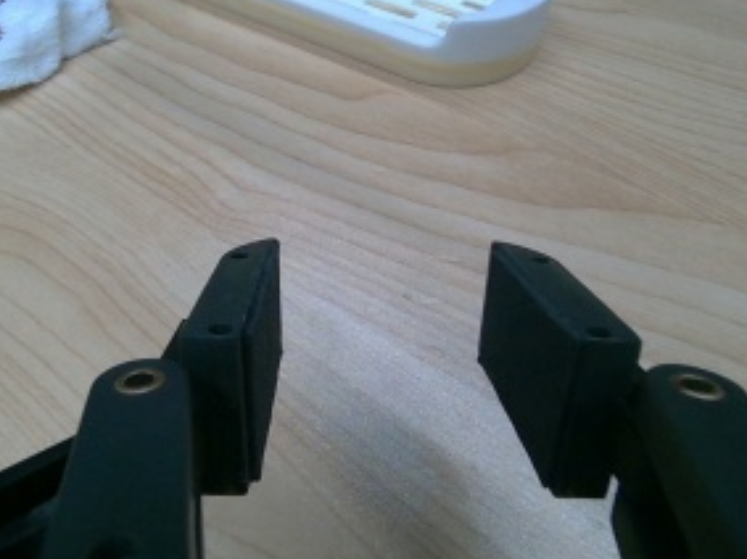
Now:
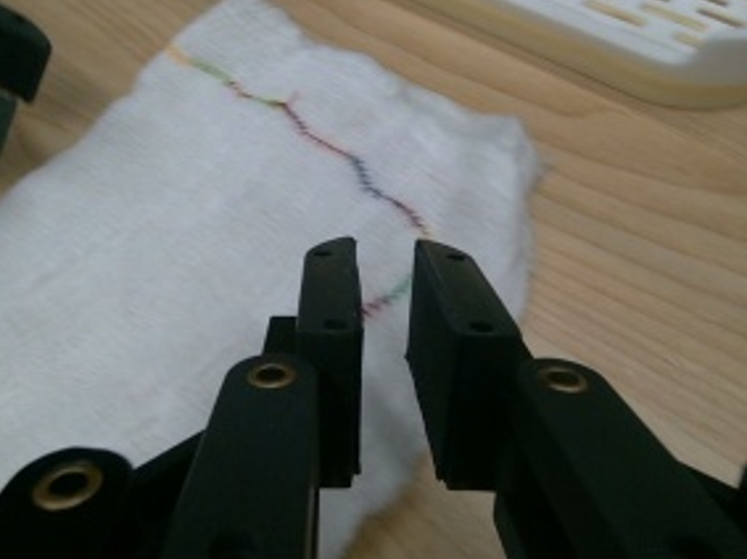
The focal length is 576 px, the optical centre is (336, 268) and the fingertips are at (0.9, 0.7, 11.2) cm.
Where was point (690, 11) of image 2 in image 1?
[454, 3]
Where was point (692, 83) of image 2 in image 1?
[447, 62]
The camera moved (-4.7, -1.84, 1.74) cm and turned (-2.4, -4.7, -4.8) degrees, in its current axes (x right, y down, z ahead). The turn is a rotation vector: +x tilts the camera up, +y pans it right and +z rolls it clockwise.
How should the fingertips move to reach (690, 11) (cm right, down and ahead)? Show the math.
In image 1: (454, 3)
Lens distortion: small
With the camera's turn undone = (454, 3) rotated by (2.4, 4.7, 4.8) degrees = (531, -20)
Parallax in x = 531 - 690 = -159 px
Pixels from centre = 531 - 336 = 195 px
Depth = (focal length × move right - pixels from centre × move ahead) / parallax = (576 × (-4.7) - 195 × 1.74) / (-159) = (-2707.2 - 339.3) / (-159) = -3046.5 / (-159) = 19.2 cm
Right of the camera ≈ 11.9 cm
Down from the camera ≈ -8.7 cm
Offset = (right, down, depth) - fingertips = (11.9, -8.7, 19.2) - (0.9, 0.7, 11.2) = (11.0, -9.4, 8.0) cm
Is that point where the fingertips would close? no
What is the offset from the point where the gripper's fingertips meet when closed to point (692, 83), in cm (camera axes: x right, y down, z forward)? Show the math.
In image 1: (447, 62)
Lens distortion: small
With the camera's turn undone = (447, 62) rotated by (2.4, 4.7, 4.8) degrees = (518, 42)
Parallax in x = 518 - 692 = -174 px
Pixels from centre = 518 - 336 = 182 px
Depth = (focal length × move right - pixels from centre × move ahead) / parallax = (576 × (-4.7) - 182 × 1.74) / (-174) = (-2707.2 - 316.68) / (-174) = -3023.88 / (-174) = 17.4 cm
Right of the camera ≈ 10.9 cm
Down from the camera ≈ -5.7 cm
Offset = (right, down, depth) - fingertips = (10.9, -5.7, 17.4) - (0.9, 0.7, 11.2) = (10.0, -6.4, 6.2) cm
Is that point where the fingertips would close? no
